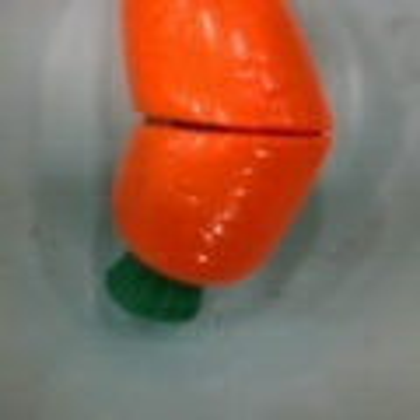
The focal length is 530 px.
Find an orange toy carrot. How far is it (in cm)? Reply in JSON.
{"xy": [232, 141], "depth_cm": 8.3}
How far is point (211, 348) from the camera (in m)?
0.12
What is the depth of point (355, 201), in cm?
12.1
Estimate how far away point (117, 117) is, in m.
0.12
